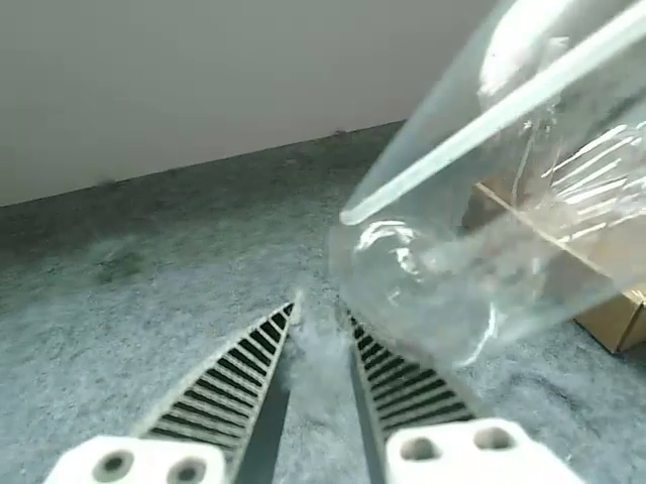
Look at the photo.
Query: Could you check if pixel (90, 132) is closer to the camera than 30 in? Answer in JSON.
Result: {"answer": true}
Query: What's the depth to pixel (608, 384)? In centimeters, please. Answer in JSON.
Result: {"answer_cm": 25.4}
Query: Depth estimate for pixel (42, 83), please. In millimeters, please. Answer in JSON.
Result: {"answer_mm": 386}
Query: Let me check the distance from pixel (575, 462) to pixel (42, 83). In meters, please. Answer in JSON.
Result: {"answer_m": 0.463}
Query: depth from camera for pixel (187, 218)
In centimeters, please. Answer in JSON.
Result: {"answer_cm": 39.8}
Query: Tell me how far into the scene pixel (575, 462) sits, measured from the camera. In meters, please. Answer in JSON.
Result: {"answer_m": 0.221}
